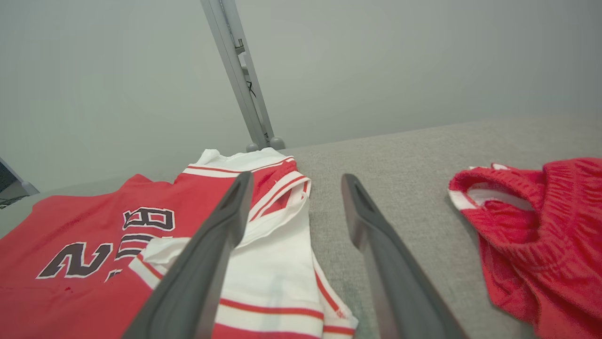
I need to know if the grey post at pixel (240,75) is closer than 37 cm to the camera.
[1] No [2] Yes
Answer:
[1]
Measure how much further back pixel (455,52) is relative to pixel (421,277).
[1] 67.9 cm [2] 101.5 cm [3] 45.4 cm [4] 30.4 cm
Answer:
[3]
How far do you reckon pixel (90,49) is from pixel (443,184)?
[1] 52.1 cm [2] 80.2 cm
Answer:
[2]
distance camera pixel (90,49)
[1] 159.6 cm [2] 55.8 cm [3] 33.0 cm [4] 94.4 cm
Answer:
[2]
I'd like the distance from the camera to pixel (48,152).
[1] 42.5 cm [2] 23.9 cm [3] 75.4 cm [4] 13.5 cm
Answer:
[3]
Which is farther from the spot the photo was taken from, pixel (97,40) or pixel (443,184)?
[1] pixel (97,40) [2] pixel (443,184)
Answer:
[1]
So how far away from us is pixel (487,37) in this picture?
[1] 25.0 cm [2] 49.2 cm
Answer:
[2]
need distance pixel (97,40) to the grey post at pixel (240,75)
[1] 35.5 cm [2] 11.0 cm [3] 6.2 cm [4] 19.8 cm
Answer:
[1]
